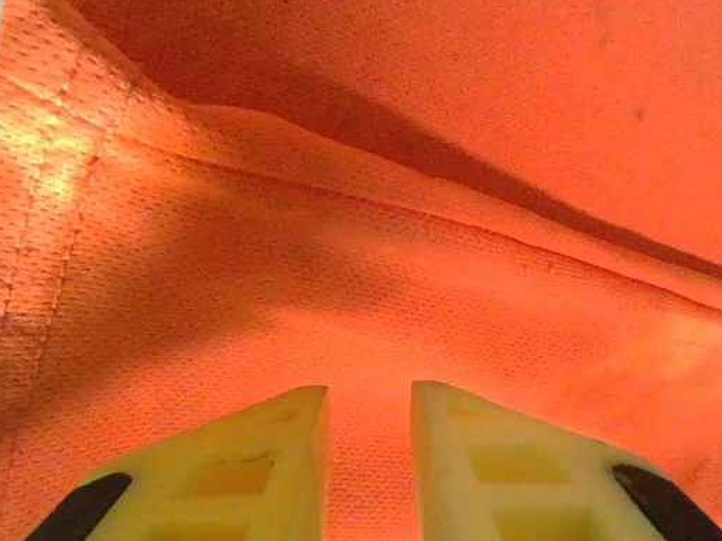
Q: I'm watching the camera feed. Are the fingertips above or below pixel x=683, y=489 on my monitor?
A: The fingertips appear above pixel x=683, y=489 in the photo.
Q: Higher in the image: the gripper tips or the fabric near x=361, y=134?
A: The fabric near x=361, y=134 is higher in the image.
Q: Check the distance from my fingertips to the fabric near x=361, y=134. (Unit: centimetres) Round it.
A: Straight-line range from the fingertips to the fabric near x=361, y=134: 5 centimetres.
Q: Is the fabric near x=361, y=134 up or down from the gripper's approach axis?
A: In gripper coordinates, pointing straight at the fabric near x=361, y=134 requires the gripper to move up.
